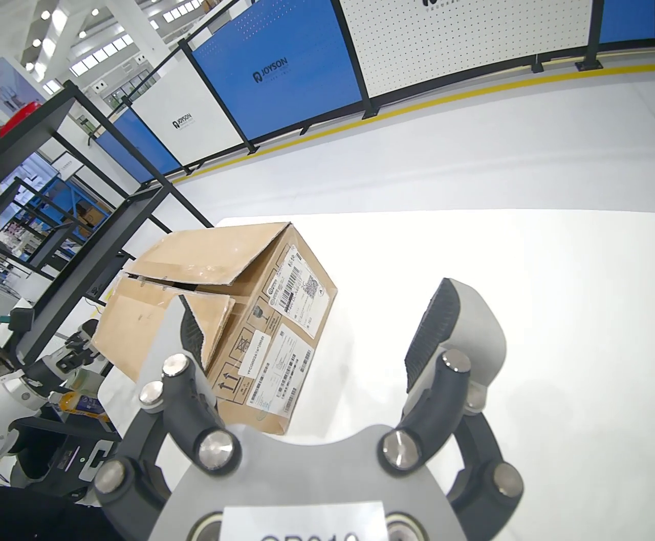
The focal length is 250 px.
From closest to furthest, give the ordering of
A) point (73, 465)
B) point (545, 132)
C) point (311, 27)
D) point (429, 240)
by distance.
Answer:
point (429, 240), point (73, 465), point (545, 132), point (311, 27)

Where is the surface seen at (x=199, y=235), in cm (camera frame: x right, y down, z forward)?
(-19.0, -5.1, 38.7)

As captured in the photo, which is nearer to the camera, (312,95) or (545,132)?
(545,132)

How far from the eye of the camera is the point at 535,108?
4.276ft

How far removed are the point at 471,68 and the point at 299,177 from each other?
1466 millimetres

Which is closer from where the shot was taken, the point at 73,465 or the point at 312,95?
the point at 73,465

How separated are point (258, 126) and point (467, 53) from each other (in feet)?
6.42

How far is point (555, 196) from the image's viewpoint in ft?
3.23

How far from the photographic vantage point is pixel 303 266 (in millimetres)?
339

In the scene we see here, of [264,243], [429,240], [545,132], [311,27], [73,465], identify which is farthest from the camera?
[311,27]

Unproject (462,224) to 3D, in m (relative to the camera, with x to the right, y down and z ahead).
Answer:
(0.229, -0.071, 0.390)

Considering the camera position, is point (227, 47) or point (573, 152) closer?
point (573, 152)

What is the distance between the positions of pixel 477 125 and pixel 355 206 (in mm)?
902

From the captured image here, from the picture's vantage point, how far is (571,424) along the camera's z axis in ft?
0.71

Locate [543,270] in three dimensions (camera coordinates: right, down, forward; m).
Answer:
(0.285, 0.003, 0.302)

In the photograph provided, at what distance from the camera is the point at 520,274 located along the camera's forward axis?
31.2cm

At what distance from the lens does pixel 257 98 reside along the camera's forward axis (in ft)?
7.50

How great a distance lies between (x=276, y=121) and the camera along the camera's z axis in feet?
8.10

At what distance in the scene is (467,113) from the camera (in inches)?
60.66

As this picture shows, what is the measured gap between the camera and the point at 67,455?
0.93m

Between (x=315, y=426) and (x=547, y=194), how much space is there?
1318 mm

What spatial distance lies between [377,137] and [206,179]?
7.167ft

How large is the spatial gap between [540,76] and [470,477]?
2.31 meters
